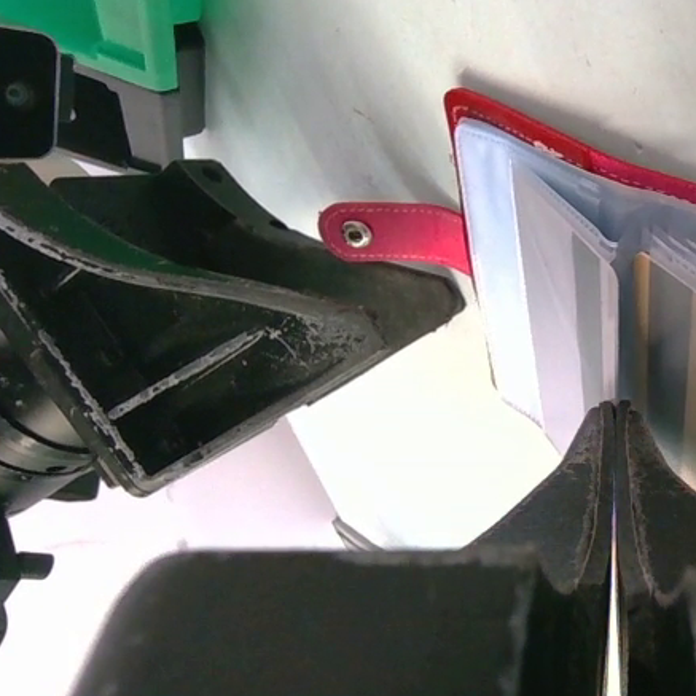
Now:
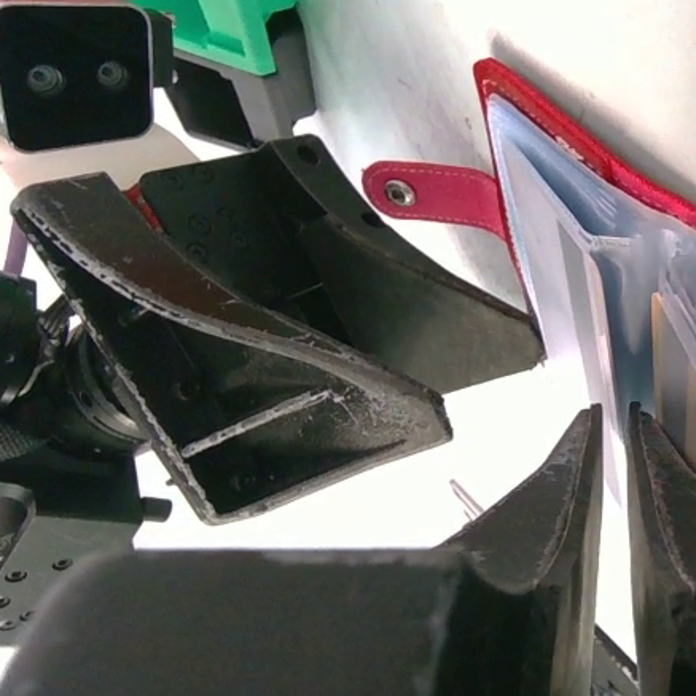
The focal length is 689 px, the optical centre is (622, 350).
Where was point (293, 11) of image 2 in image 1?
[195, 26]
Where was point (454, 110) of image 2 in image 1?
[435, 145]
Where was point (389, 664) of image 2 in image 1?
on the gripper
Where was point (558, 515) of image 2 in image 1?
on the gripper
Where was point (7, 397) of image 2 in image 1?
out of view
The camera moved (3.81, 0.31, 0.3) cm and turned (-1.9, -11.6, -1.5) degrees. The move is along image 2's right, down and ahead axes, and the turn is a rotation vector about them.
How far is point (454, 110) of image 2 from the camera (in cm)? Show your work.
Match in image 1: (435, 145)
Lens distortion: small
Without the rotation = (435, 145) rotated by (1.9, 11.6, 1.5) degrees = (583, 124)
Parallax in x = 583 - 454 = 129 px
Pixels from centre = 583 - 622 = -39 px
Depth = (focal length * move right - pixels from centre * move ahead) / parallax = (689 * 3.81 - (-39) * 0.3) / 129 = (2625.09 - (-11.7)) / 129 = 2636.79 / 129 = 20.4 cm
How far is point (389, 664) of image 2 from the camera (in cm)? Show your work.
Match in image 1: it moves with the camera, so can't triangulate
Depth ~ 3.0 cm
